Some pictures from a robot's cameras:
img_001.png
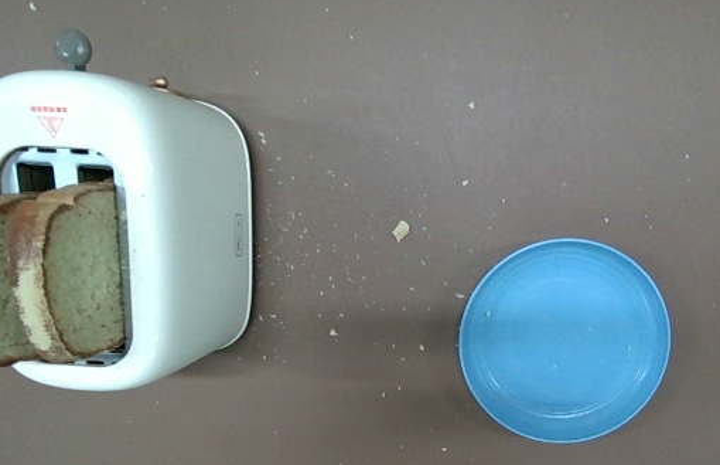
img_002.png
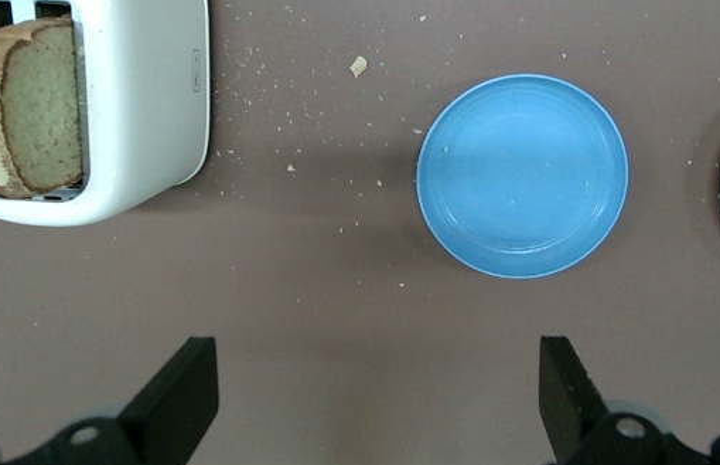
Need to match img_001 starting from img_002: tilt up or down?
Up.

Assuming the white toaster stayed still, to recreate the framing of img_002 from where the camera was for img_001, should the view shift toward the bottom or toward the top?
Toward the bottom.

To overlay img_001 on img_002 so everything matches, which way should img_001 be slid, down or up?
Up.

